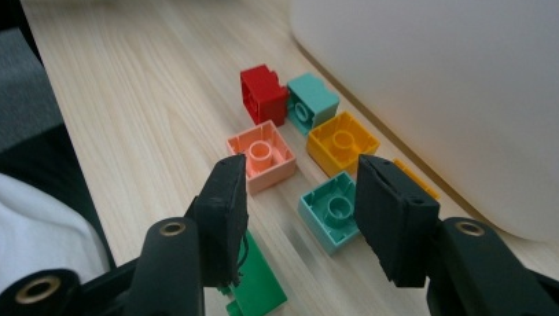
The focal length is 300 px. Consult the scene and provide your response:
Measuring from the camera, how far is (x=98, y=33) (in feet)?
0.86

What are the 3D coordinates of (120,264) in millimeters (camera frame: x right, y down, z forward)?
(-87, 58, 161)

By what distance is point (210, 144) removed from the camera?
0.20 metres

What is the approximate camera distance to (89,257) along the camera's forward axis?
181mm

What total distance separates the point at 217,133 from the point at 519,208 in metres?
0.18

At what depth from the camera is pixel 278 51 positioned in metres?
0.26

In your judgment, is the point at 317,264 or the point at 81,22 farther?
the point at 81,22

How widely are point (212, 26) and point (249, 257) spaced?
220mm

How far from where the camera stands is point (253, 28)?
0.27 m

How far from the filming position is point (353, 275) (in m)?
0.16

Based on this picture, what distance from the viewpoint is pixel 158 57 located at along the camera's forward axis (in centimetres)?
24.8

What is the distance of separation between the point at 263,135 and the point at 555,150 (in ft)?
0.46

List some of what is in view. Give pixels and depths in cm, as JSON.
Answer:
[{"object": "bricks", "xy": [335, 139], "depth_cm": 18.6}]

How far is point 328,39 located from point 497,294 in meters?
0.19

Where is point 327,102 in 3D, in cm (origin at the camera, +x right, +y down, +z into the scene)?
(3.0, -3.4, 18.5)

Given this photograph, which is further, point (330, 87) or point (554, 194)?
point (330, 87)

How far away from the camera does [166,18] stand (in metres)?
0.28
